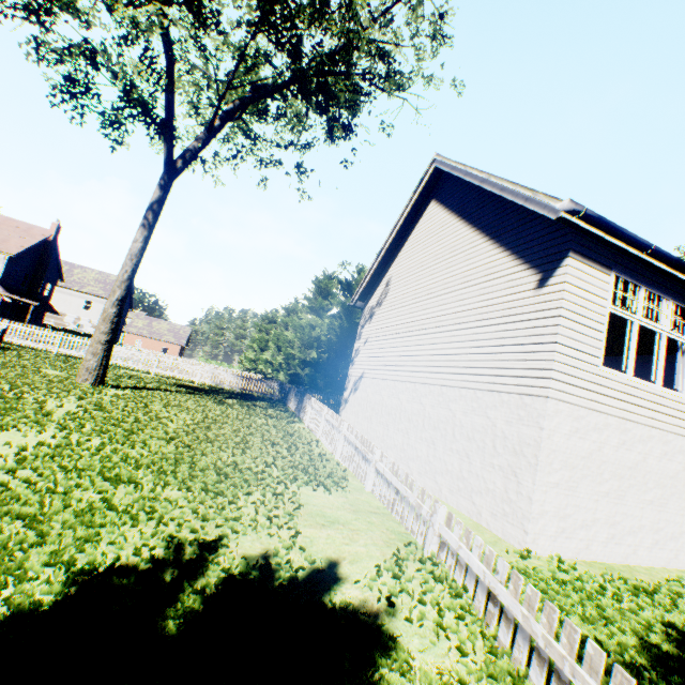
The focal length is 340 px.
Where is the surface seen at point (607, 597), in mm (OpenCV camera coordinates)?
(3565, 3435, 4609)

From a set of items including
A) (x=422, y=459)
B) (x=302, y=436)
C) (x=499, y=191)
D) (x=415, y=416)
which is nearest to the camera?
(x=499, y=191)

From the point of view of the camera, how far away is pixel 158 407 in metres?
11.0

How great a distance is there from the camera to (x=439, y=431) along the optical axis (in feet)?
28.1

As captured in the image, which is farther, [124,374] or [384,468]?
[124,374]

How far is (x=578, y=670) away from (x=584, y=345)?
539cm

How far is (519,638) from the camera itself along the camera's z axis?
311cm

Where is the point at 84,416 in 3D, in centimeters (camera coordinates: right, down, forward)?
(-556, 160, 737)

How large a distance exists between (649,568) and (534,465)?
3.40m

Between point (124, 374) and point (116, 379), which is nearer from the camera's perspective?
point (116, 379)

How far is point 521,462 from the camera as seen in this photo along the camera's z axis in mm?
6203

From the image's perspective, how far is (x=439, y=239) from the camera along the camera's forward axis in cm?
1112

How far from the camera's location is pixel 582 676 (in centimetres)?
247

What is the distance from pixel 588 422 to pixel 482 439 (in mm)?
1915

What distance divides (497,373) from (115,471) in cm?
717

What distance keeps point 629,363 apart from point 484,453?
3.43 meters

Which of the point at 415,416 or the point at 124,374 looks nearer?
the point at 415,416

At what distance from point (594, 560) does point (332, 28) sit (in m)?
18.1

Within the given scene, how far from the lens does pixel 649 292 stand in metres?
7.34

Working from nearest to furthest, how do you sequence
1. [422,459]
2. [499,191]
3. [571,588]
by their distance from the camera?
[571,588] < [499,191] < [422,459]

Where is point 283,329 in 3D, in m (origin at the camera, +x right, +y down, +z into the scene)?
(-7.60, -1.71, 43.81)

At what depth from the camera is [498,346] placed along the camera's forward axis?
295 inches

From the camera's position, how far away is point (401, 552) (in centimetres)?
458
